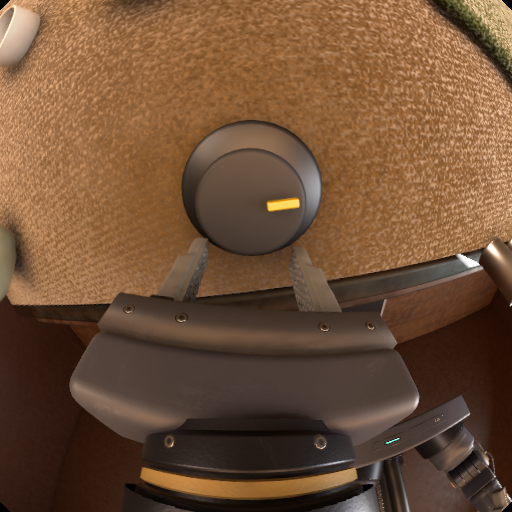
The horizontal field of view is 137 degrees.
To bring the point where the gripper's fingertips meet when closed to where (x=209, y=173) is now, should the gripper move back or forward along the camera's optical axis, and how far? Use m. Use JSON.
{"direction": "back", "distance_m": 0.052}

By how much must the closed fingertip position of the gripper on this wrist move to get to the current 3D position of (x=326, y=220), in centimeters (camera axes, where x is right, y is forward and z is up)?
(6.6, 1.1, 2.9)

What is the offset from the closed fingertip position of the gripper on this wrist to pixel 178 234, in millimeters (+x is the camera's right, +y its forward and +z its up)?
(-64, 17, 17)

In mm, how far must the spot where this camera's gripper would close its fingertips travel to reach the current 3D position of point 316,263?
71

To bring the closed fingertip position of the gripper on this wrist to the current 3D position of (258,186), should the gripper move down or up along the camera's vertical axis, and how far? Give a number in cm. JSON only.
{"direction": "up", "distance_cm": 3.7}

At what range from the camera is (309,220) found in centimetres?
16.3

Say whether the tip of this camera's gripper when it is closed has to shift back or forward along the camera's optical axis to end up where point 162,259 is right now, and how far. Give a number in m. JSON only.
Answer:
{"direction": "forward", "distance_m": 0.030}

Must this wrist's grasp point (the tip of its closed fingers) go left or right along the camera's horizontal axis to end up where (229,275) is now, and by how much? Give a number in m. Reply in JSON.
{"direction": "left", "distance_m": 0.020}

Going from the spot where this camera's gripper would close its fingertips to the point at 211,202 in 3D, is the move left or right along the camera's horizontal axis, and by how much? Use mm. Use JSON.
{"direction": "left", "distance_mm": 21}

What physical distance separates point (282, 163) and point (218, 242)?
0.062 metres

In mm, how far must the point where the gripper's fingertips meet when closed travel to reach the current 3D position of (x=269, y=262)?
37

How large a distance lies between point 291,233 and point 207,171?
0.063 m

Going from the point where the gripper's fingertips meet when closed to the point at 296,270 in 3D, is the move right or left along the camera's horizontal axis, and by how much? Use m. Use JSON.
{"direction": "right", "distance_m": 0.032}

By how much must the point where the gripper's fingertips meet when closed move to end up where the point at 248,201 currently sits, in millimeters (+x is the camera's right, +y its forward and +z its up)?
(1, -43, 30)

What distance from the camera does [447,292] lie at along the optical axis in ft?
4.008

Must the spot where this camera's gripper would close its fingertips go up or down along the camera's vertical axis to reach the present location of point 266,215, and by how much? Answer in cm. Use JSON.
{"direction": "up", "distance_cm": 2.2}

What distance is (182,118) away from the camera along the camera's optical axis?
133 mm

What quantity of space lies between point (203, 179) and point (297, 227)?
0.207ft

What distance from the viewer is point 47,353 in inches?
41.85

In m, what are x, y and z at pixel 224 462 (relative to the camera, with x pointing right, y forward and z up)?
(-0.006, 0.026, -0.038)
